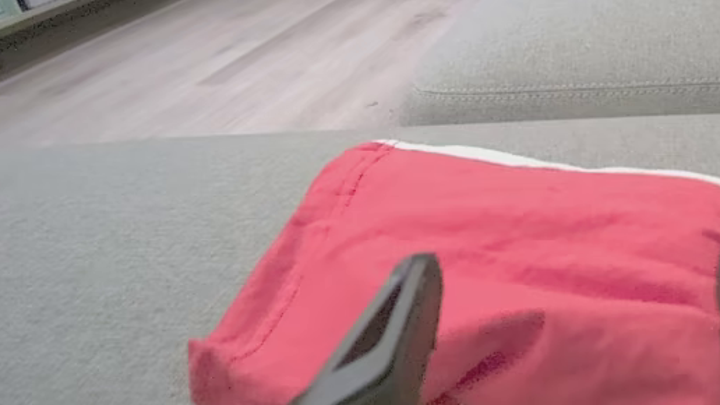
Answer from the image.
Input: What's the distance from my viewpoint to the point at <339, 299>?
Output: about 21.9 centimetres
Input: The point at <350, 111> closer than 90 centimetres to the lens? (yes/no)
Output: no
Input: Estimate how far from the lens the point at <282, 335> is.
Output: about 22.0 centimetres
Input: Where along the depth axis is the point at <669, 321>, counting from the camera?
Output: about 16.2 centimetres
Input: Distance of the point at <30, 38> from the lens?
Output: about 290.7 centimetres
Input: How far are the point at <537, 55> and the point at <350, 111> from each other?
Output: about 100.4 centimetres
